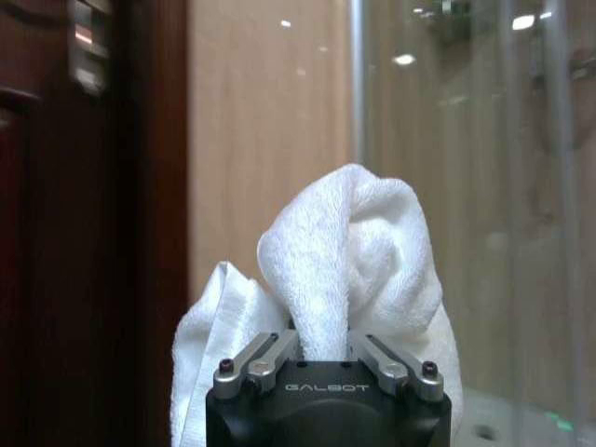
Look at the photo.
How much further from the lens than pixel (x=195, y=221) is pixel (x=568, y=349)?
around 68 centimetres
Which of the two, pixel (x=486, y=259) or pixel (x=328, y=344), is further from the camera?
pixel (x=486, y=259)
How much farther from the viewer is pixel (x=493, y=251) than pixel (x=153, y=414)?
around 71 centimetres
What's the distance from my viewpoint to pixel (x=450, y=371)?
around 22 centimetres
What distance is there between pixel (x=195, y=221) and pixel (x=153, y=414)?
around 25 centimetres
